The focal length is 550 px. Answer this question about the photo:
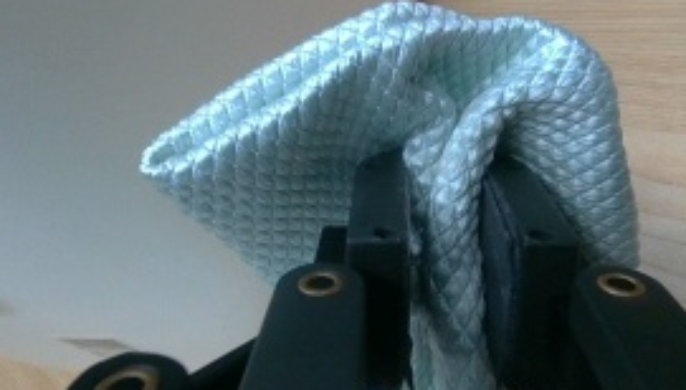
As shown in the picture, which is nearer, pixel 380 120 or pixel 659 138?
pixel 380 120

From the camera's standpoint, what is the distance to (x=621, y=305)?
0.215 ft

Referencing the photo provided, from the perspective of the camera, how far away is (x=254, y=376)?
5.9cm

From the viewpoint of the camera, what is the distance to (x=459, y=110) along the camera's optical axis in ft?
0.32

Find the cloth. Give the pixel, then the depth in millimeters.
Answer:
(507, 125), 92 millimeters

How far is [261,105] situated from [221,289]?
0.409ft

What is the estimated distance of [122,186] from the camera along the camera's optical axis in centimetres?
17.0

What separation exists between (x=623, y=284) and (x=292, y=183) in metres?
0.05

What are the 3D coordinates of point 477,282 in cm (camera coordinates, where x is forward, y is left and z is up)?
(8.8, -2.2, -1.4)

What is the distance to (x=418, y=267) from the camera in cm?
9.0

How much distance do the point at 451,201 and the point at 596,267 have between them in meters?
0.03

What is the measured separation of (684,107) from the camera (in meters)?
0.17

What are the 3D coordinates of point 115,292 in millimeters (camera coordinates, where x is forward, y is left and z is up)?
(187, 74, -32)

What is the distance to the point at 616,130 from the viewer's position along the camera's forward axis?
8.9cm

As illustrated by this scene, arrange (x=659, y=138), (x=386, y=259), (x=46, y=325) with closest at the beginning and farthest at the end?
(x=386, y=259)
(x=659, y=138)
(x=46, y=325)

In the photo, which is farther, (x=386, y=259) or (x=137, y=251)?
(x=137, y=251)

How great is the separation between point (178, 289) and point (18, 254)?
0.164ft

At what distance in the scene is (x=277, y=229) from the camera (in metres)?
0.10
